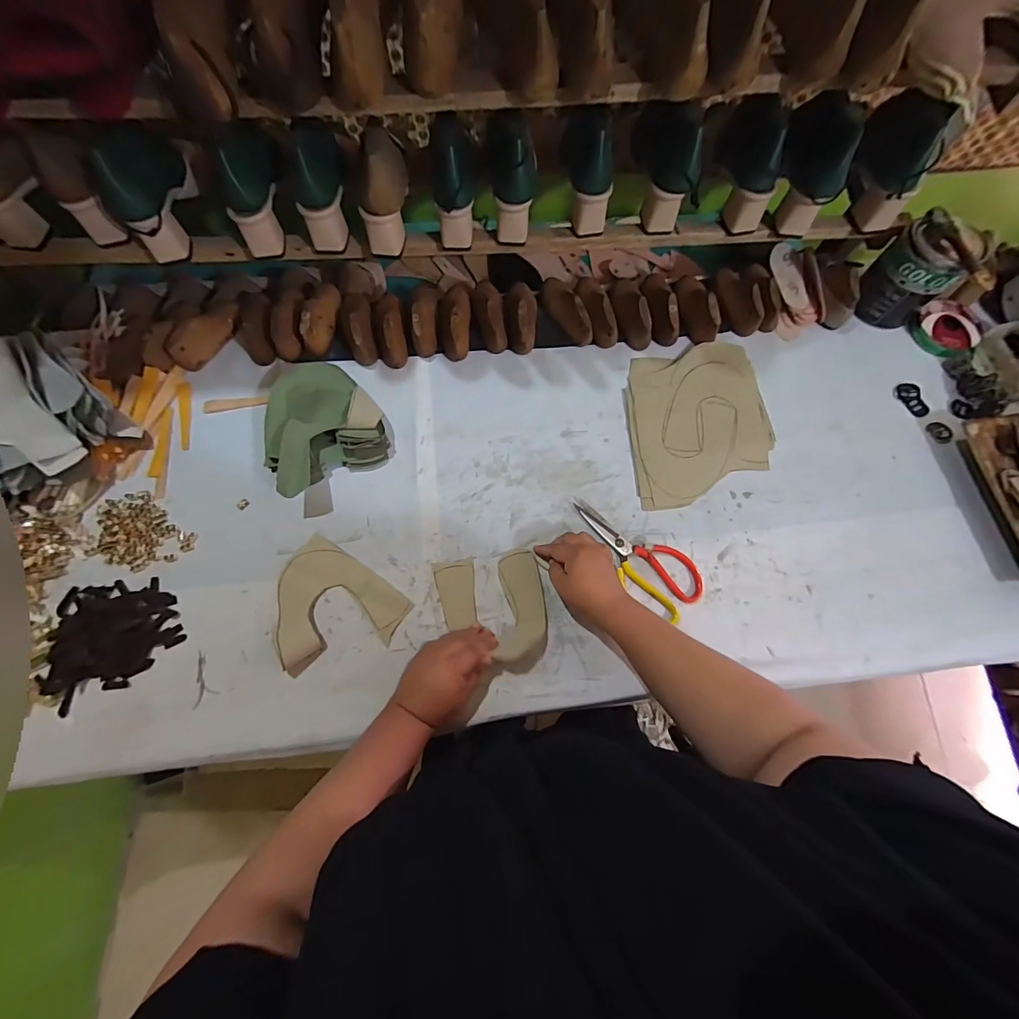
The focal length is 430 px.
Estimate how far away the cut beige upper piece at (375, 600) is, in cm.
57.8
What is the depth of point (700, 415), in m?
0.67
